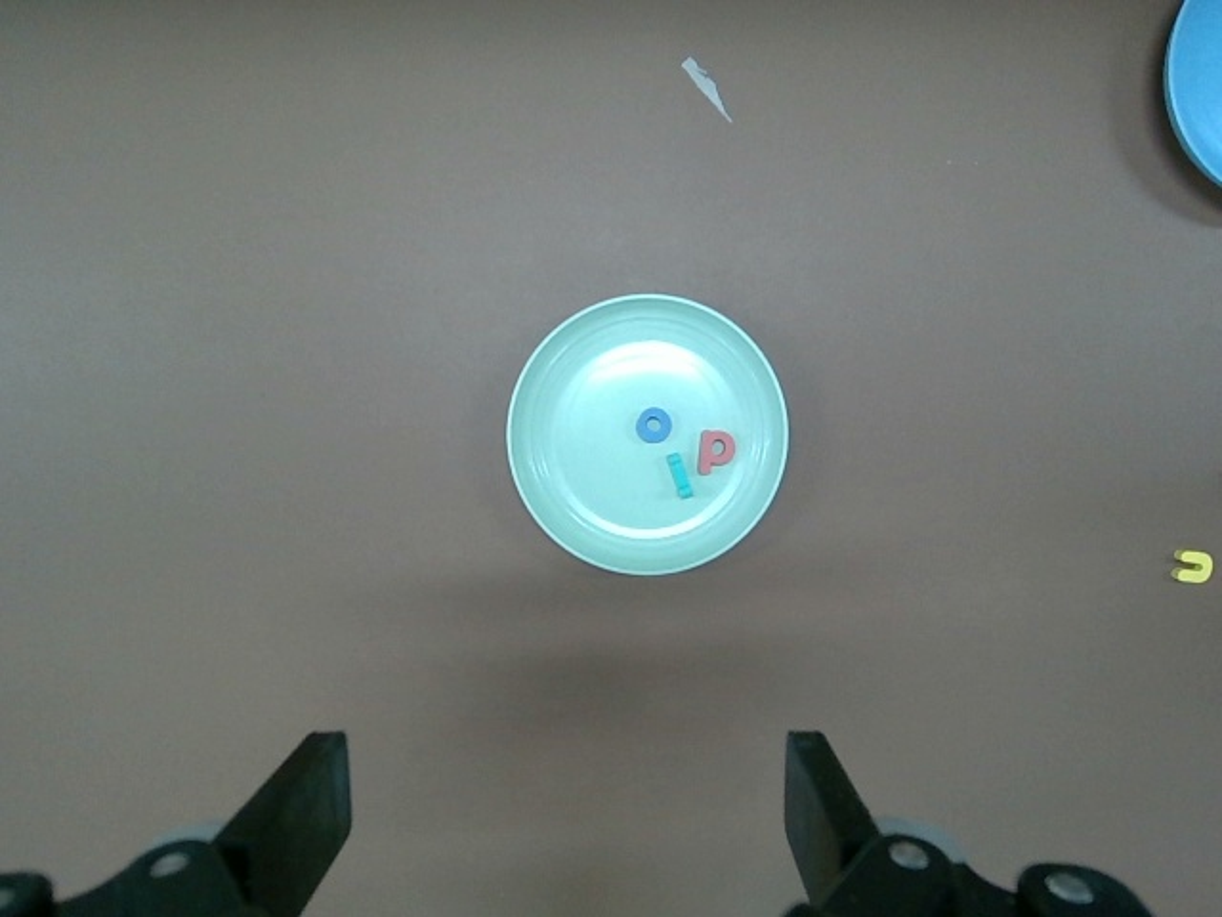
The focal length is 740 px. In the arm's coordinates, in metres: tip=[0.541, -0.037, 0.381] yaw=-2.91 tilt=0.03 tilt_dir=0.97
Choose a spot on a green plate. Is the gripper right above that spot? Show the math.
Green plate: at (583, 490)
Where the gripper would land: (616, 494)
Offset right in the picture ~ -0.024 m
Offset up in the picture ~ 0.004 m
Picture right, in the arm's axes = (cos(yaw), sin(yaw)) = (cos(-2.91), sin(-2.91)) = (-0.973, -0.230)
Picture up, in the arm's axes = (-sin(yaw), cos(yaw)) = (0.230, -0.973)
Move = offset right * picture right + offset up * picture up = -0.024 * (-0.973, -0.230) + 0.004 * (0.230, -0.973) = (0.024, 0.002) m
Goal = tip + move = (0.541, -0.037) + (0.024, 0.002) = (0.565, -0.035) m
Distance to move = sqrt(0.024**2 + 0.002**2) = 0.024 m
Lined up (within 0.02 m)? 0.024 >= 0.02, so no
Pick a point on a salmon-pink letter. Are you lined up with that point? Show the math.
Salmon-pink letter: at (715, 451)
Where the gripper would land: (616, 494)
Offset right in the picture ~ 0.073 m
Offset up in the picture ~ 0.029 m
Picture right, in the arm's axes = (cos(yaw), sin(yaw)) = (cos(-2.91), sin(-2.91)) = (-0.973, -0.230)
Picture up, in the arm's axes = (-sin(yaw), cos(yaw)) = (0.230, -0.973)
Move = offset right * picture right + offset up * picture up = 0.073 * (-0.973, -0.230) + 0.029 * (0.230, -0.973) = (-0.064, -0.045) m
Goal = tip + move = (0.541, -0.037) + (-0.064, -0.045) = (0.477, -0.082) m
Distance to move = sqrt((-0.064)**2 + (-0.045)**2) = 0.078 m
Lined up (within 0.02 m)? 0.078 >= 0.02, so no
